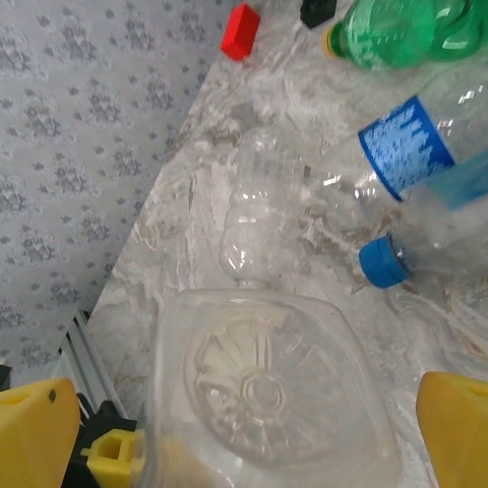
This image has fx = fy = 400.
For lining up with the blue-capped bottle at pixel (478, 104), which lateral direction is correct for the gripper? right
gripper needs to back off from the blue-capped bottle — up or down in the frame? down
